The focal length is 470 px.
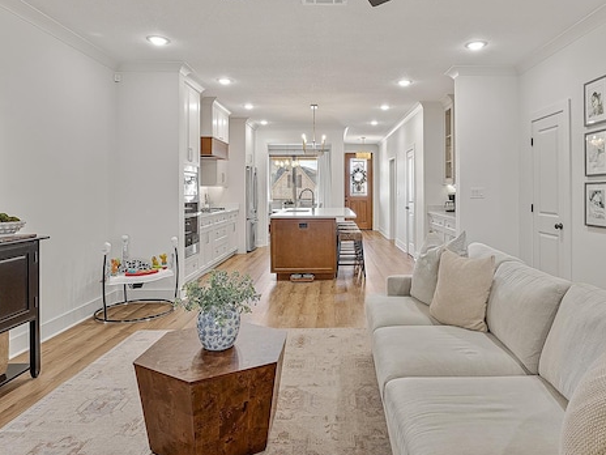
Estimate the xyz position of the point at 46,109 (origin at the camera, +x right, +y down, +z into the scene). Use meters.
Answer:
(-2.11, -0.98, 3.91)

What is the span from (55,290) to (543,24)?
4.76 metres

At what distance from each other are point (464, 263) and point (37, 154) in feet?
11.0

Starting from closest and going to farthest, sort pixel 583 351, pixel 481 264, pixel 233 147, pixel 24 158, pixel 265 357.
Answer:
pixel 583 351 → pixel 265 357 → pixel 481 264 → pixel 24 158 → pixel 233 147

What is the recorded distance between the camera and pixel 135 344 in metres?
3.79

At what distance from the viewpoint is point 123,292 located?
17.2ft

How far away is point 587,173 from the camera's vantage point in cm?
393

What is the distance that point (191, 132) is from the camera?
5.79 metres

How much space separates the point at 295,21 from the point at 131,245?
2949mm

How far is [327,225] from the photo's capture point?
623 centimetres

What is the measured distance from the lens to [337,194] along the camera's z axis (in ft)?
32.4

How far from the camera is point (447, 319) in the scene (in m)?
2.62

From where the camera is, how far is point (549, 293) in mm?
1962

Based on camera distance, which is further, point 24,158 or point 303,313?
point 303,313

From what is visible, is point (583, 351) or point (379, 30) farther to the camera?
point (379, 30)

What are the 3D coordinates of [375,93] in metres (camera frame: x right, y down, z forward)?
(1.04, -1.91, 6.56)

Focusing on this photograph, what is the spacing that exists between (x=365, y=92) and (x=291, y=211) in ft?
6.93

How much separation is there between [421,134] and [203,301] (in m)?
6.10

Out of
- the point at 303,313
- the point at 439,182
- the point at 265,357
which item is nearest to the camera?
the point at 265,357

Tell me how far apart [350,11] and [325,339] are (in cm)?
261

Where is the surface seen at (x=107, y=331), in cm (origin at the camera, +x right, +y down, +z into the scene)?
(-170, 90, 420)

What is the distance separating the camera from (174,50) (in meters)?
4.65

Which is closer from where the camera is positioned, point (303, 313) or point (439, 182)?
point (303, 313)
